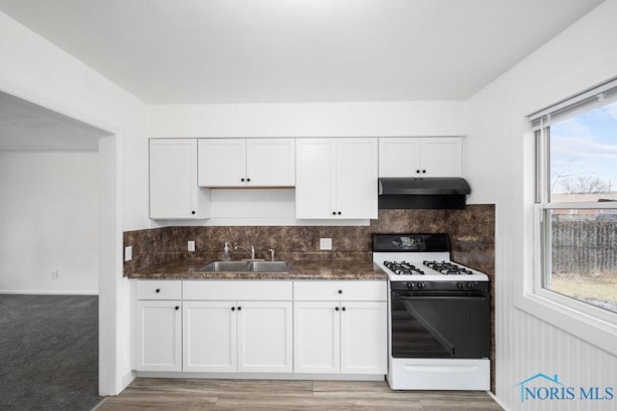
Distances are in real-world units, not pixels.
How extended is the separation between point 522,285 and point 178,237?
3.03 m

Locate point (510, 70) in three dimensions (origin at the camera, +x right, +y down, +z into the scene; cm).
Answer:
(144, -96, 221)

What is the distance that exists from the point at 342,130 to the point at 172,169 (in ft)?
5.38

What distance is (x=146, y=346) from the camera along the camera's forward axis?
8.29 feet

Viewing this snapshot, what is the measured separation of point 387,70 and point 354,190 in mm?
1061

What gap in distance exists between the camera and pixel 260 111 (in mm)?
2893

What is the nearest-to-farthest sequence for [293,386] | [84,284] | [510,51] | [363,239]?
[510,51] → [293,386] → [363,239] → [84,284]

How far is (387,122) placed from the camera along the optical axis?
2.88 meters

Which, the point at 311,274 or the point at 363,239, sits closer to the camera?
the point at 311,274

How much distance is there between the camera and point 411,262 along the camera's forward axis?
9.99ft

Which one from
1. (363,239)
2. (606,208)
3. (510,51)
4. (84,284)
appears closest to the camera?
(606,208)

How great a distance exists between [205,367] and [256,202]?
156cm

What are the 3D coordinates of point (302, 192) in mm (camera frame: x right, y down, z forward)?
(-53, -123, 2883)

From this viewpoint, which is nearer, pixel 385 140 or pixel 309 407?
pixel 309 407

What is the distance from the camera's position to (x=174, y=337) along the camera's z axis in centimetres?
251

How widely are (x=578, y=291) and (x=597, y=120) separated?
3.18 ft

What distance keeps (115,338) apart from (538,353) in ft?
9.79

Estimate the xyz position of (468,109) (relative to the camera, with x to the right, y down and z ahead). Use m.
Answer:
(1.44, -0.87, 2.78)

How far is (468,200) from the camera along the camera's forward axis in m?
2.74

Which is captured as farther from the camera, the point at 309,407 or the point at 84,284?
the point at 84,284

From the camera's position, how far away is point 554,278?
1.96 metres

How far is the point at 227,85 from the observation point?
2.48 metres

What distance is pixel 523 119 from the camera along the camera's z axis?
2073 mm
